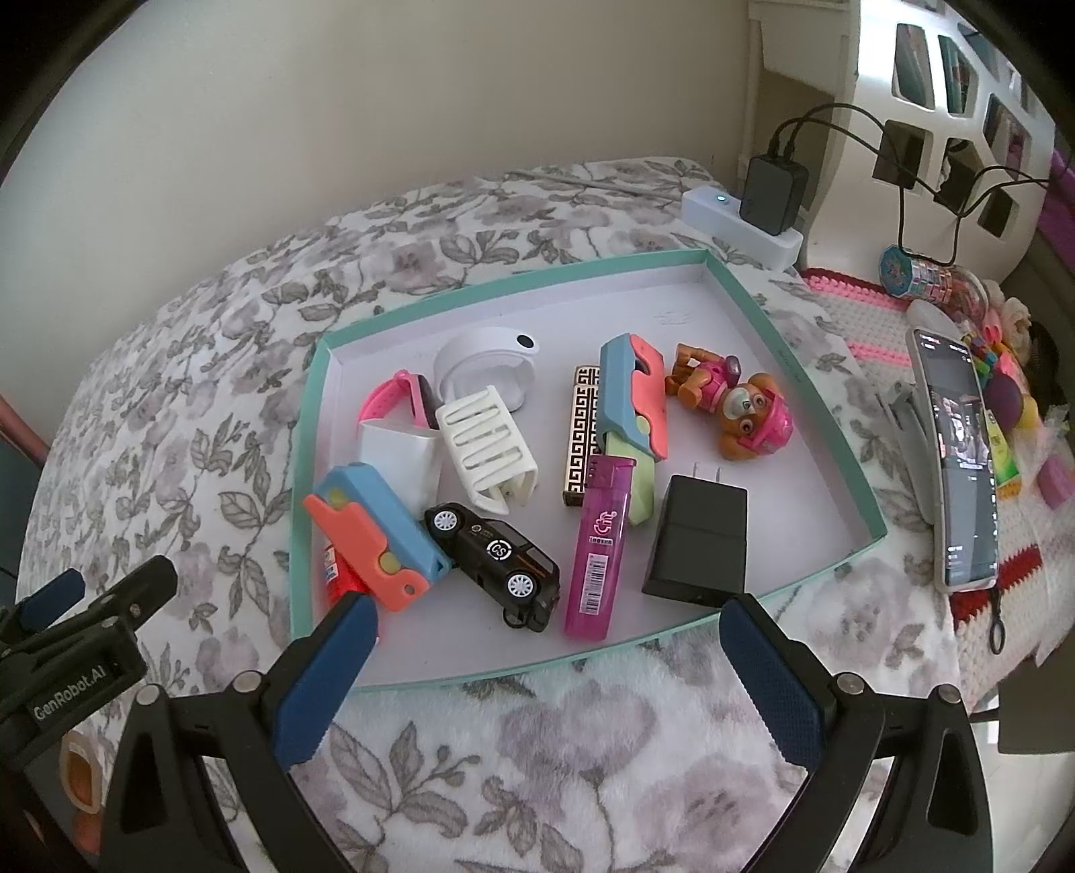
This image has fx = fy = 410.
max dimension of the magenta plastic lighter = 8.0 cm.
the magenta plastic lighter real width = 1.9 cm.
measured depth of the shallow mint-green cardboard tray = 26.1 cm.
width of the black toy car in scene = 2.9 cm.
